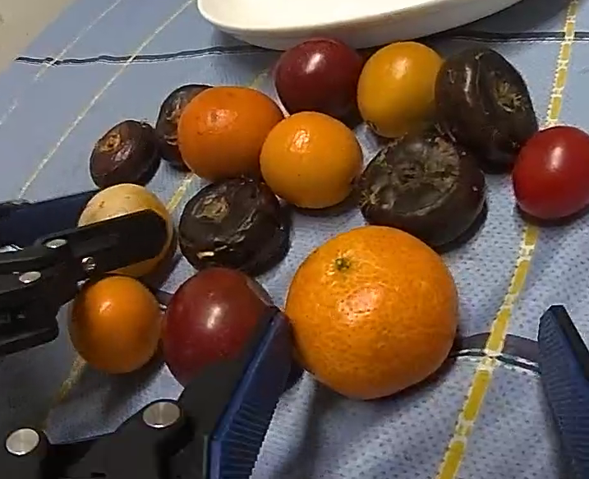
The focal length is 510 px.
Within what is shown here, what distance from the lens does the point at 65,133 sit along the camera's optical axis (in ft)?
1.11

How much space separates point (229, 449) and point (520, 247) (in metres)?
0.11

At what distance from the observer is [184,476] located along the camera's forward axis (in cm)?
7.5

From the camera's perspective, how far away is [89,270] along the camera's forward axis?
0.17 metres

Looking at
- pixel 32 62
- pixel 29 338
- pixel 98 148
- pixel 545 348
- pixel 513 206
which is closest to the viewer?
pixel 545 348

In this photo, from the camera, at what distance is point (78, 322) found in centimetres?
17.1

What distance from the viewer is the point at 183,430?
0.271 feet

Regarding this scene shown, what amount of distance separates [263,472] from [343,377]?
45 mm

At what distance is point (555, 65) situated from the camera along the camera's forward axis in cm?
19.3

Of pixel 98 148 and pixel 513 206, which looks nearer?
pixel 513 206

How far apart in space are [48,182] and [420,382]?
27.6cm

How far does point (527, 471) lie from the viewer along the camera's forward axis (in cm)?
11.0

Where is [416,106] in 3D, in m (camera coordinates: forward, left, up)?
(0.180, -0.045, 0.050)

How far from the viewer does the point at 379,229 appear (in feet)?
0.44

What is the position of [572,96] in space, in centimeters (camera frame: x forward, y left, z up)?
(17.8, -11.2, 5.8)

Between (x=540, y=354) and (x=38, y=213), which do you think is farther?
(x=38, y=213)

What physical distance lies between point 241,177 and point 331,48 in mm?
64

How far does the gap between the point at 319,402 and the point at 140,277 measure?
0.10m

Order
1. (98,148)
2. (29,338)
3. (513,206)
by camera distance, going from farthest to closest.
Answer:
(98,148) > (513,206) > (29,338)

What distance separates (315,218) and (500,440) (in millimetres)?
106

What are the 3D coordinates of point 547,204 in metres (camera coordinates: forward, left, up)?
(0.139, -0.076, 0.010)

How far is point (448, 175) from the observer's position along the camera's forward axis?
0.15 metres
